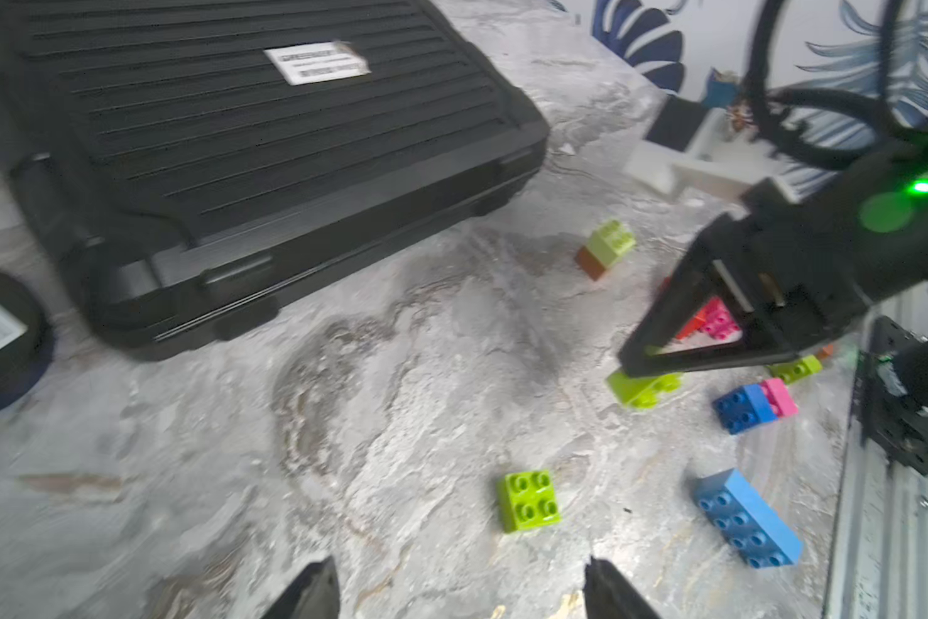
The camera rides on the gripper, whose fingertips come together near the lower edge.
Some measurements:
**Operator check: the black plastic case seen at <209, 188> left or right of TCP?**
left

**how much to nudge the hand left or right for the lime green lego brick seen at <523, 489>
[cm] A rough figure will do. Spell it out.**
right by four centimetres

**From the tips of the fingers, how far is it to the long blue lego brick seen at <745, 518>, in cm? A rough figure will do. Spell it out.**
twenty-nine centimetres

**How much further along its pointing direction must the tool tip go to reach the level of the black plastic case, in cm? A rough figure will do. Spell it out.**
eighteen centimetres

